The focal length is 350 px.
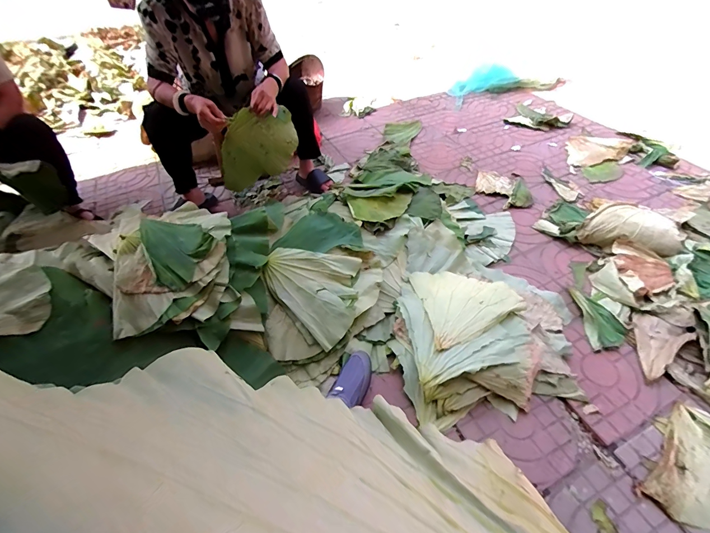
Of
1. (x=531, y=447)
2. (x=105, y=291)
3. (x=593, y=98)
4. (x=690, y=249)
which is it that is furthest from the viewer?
(x=593, y=98)

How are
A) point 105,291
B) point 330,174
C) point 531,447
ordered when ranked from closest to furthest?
point 531,447 < point 105,291 < point 330,174

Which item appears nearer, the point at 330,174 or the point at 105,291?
the point at 105,291

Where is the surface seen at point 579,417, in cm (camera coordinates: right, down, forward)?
(58.7, 39.4, 91.4)

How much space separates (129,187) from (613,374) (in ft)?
7.132

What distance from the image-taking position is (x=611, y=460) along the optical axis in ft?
2.757

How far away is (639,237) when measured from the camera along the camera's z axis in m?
1.202

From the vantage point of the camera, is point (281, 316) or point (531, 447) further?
point (281, 316)

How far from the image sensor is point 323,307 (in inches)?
41.01

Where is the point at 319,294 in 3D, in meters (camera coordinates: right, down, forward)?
(-0.107, 0.085, 1.057)

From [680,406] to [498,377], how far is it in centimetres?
46.7

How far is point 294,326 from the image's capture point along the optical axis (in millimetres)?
1032

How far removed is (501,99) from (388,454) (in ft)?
8.095

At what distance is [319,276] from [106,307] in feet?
1.949

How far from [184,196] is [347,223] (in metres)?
0.753

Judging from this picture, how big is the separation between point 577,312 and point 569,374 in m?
0.258

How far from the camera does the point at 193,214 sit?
1.192 meters

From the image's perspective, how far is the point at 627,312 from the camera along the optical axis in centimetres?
107.7

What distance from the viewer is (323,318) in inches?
40.64

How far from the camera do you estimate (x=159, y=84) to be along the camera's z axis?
124.3 centimetres

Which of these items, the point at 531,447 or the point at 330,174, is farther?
the point at 330,174

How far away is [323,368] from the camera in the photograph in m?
1.012

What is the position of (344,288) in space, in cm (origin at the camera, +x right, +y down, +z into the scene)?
(-3.4, 6.7, 108.0)
